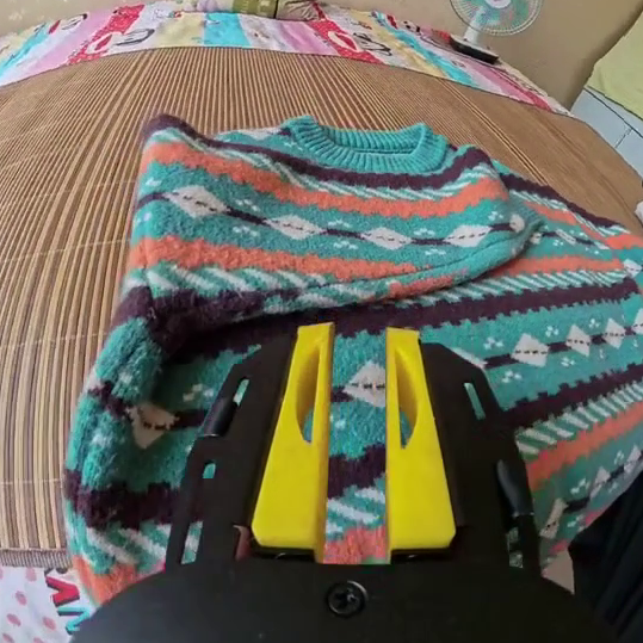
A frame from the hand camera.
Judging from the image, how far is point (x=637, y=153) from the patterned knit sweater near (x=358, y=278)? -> Straight line: 2713 millimeters.
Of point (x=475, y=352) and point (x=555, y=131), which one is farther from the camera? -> Point (x=555, y=131) is the more distant one.
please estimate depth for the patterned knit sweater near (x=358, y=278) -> Close to 331 millimeters.
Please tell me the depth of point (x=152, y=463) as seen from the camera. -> 219 millimeters.
